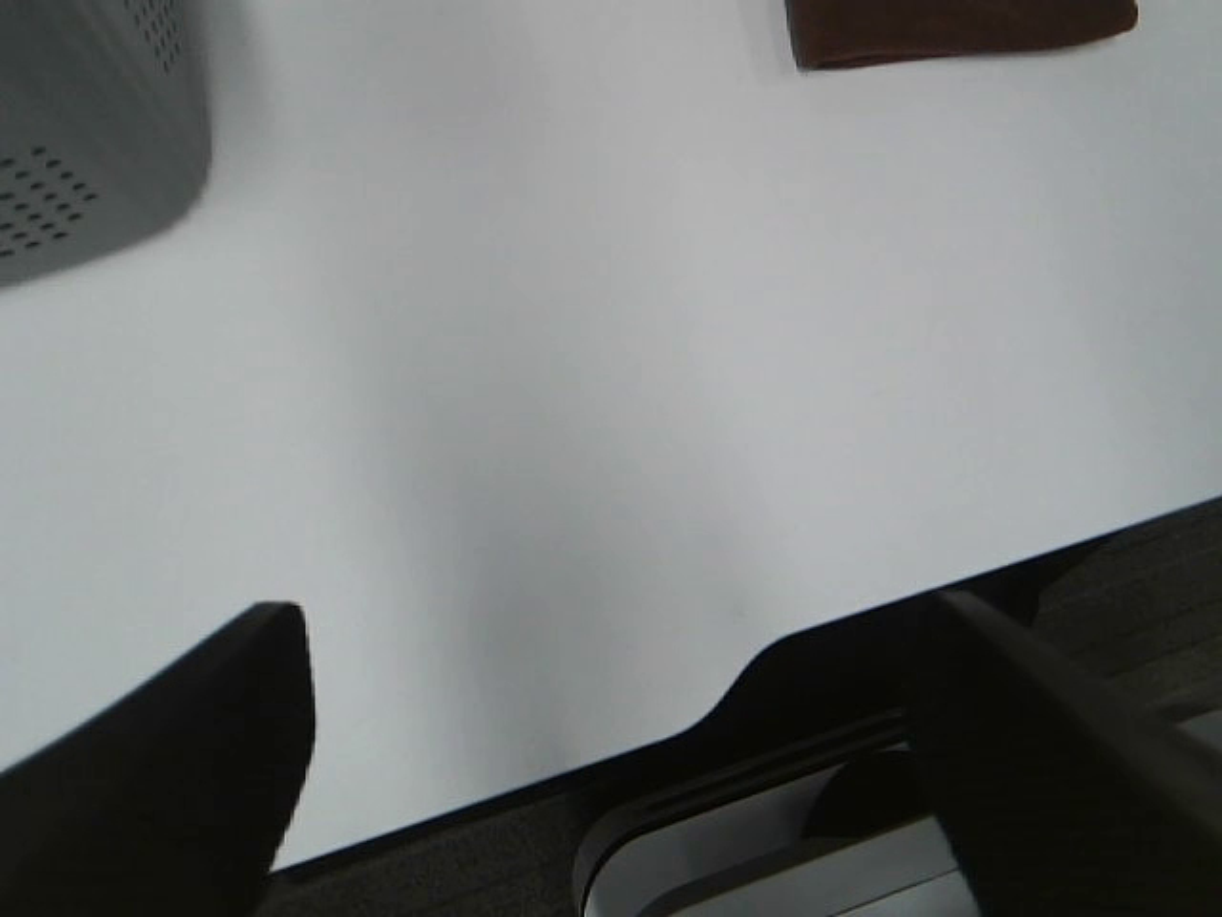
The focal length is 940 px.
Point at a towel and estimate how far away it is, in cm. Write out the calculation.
Location: (955, 29)
Edges: (791, 35), (1117, 35)
Size in the image = 1117 - 791 = 326 px
Actual size: about 17.1 cm
Depth = focal length * actual size / size in the image = 940 * 17.1 / 326 = 49.3 cm
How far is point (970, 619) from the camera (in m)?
0.108
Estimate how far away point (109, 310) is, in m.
0.412
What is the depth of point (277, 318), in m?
0.419
